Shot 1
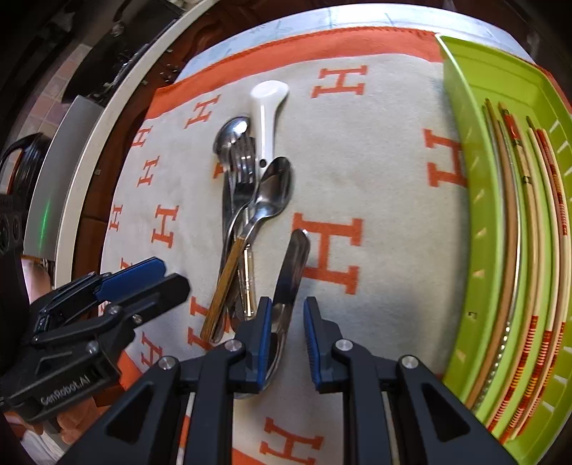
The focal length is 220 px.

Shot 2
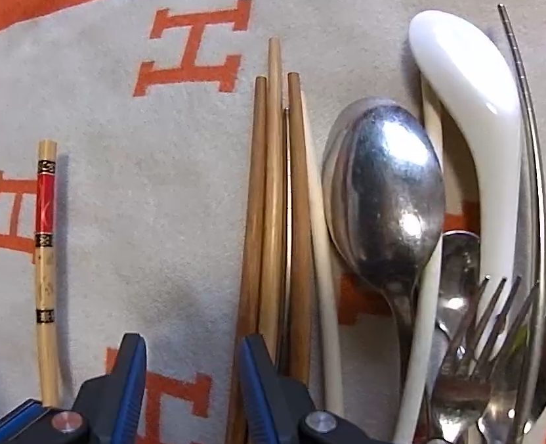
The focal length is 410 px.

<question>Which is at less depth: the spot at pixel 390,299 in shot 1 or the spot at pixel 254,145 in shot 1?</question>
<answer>spot at pixel 390,299 in shot 1</answer>
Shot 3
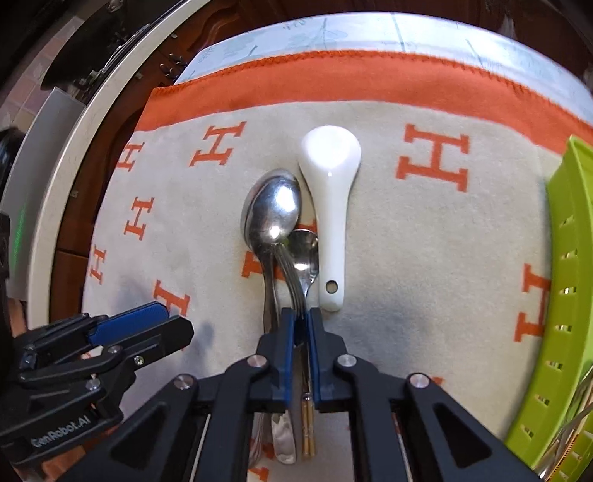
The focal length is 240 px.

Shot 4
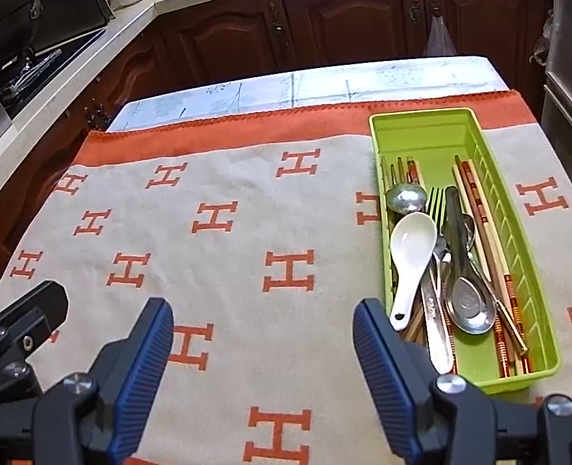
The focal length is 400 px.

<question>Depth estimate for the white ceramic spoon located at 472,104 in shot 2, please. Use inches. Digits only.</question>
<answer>4.2</answer>
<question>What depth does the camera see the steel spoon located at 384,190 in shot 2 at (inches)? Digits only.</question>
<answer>4.6</answer>
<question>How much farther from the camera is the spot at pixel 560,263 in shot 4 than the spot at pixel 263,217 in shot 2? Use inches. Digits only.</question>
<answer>5.8</answer>
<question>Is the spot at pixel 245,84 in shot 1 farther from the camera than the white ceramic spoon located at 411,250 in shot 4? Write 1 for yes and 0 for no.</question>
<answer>0</answer>
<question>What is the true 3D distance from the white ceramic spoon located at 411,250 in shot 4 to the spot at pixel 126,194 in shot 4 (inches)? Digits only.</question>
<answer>13.8</answer>
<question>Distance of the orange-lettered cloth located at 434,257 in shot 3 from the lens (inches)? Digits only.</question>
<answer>4.3</answer>
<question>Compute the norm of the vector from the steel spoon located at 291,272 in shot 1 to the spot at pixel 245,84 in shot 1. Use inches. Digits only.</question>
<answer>8.4</answer>
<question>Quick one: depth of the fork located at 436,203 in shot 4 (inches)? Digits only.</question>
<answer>13.7</answer>
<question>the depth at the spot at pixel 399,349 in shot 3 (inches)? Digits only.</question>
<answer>4.1</answer>
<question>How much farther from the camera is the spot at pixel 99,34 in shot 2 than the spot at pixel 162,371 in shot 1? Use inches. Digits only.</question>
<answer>4.0</answer>
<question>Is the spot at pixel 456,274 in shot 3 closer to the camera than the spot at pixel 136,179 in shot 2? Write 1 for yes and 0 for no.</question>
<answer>1</answer>
